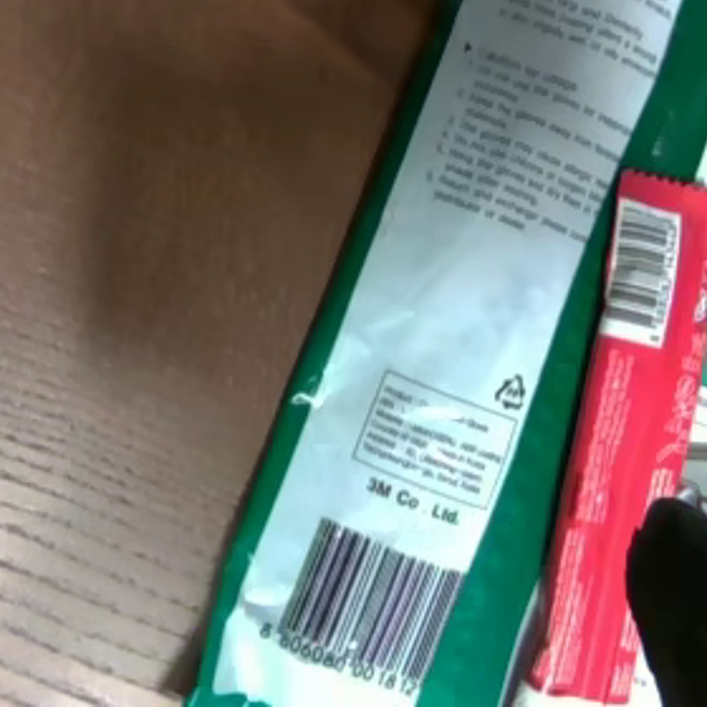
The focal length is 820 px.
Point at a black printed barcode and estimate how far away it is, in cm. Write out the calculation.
Location: (369, 604)
Edges: (300, 579), (440, 635)
Size in pixels = √((440 − 300)² + (635 − 579)²) = 151 px
Real size ≈ 3.5 cm
Depth = focal length × real size / size in pixels = 820 × 3.5 / 151 = 19.0 cm
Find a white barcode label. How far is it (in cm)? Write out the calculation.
Location: (645, 225)
Edges: (632, 340), (651, 207)
Size in pixels = √((651 − 632)² + (340 − 207)²) = 134 px
Real size ≈ 3.2 cm
Depth = focal length × real size / size in pixels = 820 × 3.2 / 134 = 19.6 cm
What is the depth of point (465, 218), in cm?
19.2
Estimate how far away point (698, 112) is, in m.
0.198
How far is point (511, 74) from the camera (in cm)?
19.3
